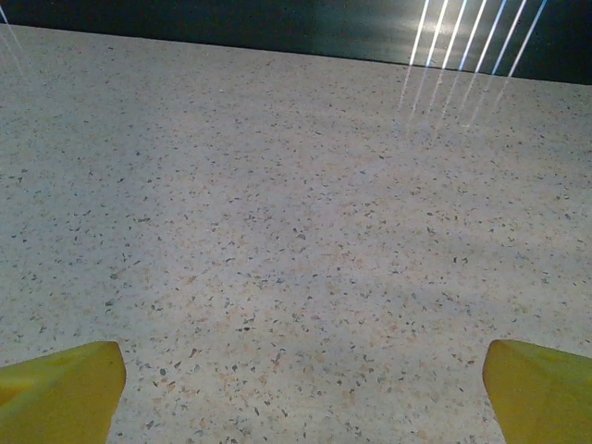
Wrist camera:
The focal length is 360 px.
Prompt: Give me the depth of the surface at (453, 252).
(A) 23 centimeters
(B) 14 centimeters
(C) 35 centimeters
Response: A

Prompt: camera to the surface at (203, 104) distance pls
(A) 33 centimeters
(B) 15 centimeters
Response: A

Prompt: Checking: how far is the surface at (470, 154) from my camera right now?
(A) 96 centimeters
(B) 54 centimeters
(C) 30 centimeters
(D) 17 centimeters
Response: C

Prompt: What is the Euclidean distance between the surface at (510, 388) and the surface at (470, 154)?
(A) 26 centimeters
(B) 58 centimeters
(C) 87 centimeters
(D) 38 centimeters
Response: A

Prompt: I want to know how far the surface at (510, 388) is from the camera.
(A) 8 centimeters
(B) 3 centimeters
(C) 5 centimeters
Response: A

